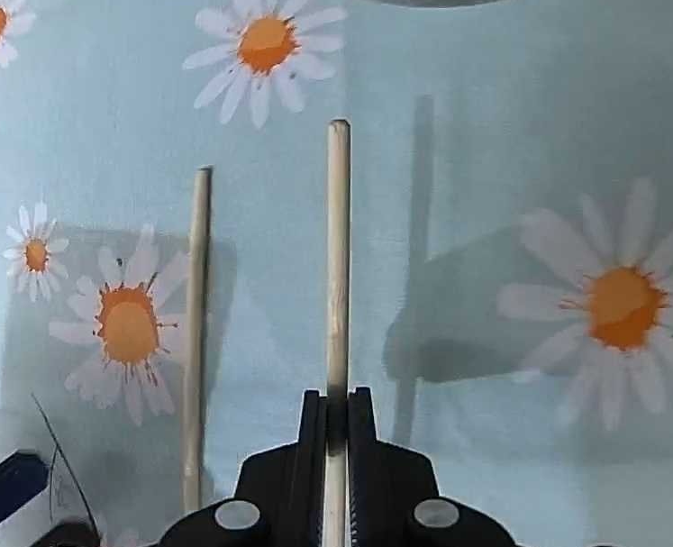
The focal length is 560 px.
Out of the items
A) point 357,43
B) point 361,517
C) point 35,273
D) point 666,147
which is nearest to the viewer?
point 361,517

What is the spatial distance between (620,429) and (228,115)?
0.152m

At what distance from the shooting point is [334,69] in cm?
16.0

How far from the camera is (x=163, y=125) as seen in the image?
17.6 cm

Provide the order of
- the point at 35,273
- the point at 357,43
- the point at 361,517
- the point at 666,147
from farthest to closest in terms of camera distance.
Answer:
1. the point at 35,273
2. the point at 357,43
3. the point at 666,147
4. the point at 361,517

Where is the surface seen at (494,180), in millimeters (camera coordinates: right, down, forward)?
(44, -26, 148)

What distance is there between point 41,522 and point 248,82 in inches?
7.72

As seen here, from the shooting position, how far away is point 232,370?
169 mm

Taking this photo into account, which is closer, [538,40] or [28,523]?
[538,40]

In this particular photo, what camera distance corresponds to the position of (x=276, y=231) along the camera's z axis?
0.165 m

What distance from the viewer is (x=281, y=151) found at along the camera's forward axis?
164 millimetres

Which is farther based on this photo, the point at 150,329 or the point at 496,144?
the point at 150,329

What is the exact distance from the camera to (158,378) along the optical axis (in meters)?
0.177

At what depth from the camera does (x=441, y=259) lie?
0.498ft

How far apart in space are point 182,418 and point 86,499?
2.49 inches

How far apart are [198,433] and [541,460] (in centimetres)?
10.8

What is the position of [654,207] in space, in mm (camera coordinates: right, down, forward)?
(88, -18, 135)

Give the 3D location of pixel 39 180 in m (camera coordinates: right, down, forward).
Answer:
(-0.116, -0.036, 0.192)

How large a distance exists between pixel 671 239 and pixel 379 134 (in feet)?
0.293

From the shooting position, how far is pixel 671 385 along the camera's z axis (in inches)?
5.27

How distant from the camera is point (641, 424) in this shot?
0.447 feet

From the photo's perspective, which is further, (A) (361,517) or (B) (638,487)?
(B) (638,487)

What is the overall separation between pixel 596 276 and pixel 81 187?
0.174 metres
